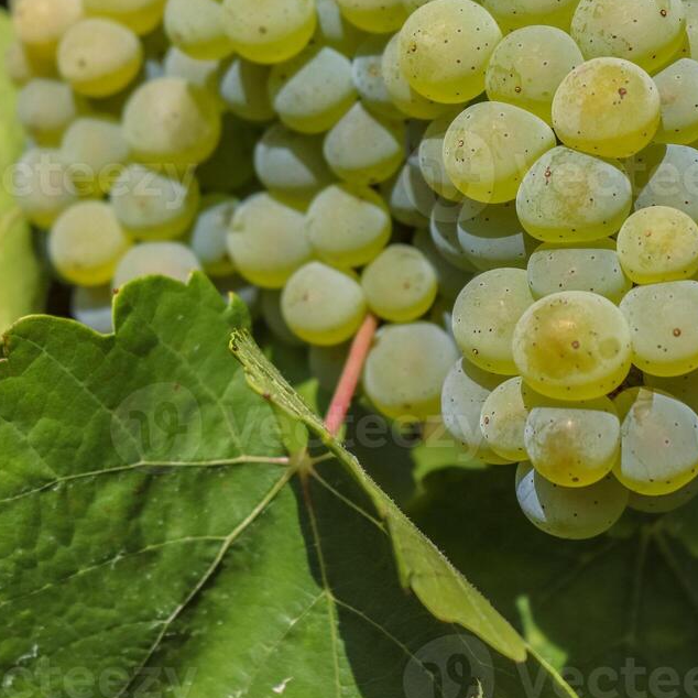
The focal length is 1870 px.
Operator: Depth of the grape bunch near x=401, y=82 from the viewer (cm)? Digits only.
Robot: 26.1
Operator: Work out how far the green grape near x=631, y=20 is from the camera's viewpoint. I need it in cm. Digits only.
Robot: 24.3
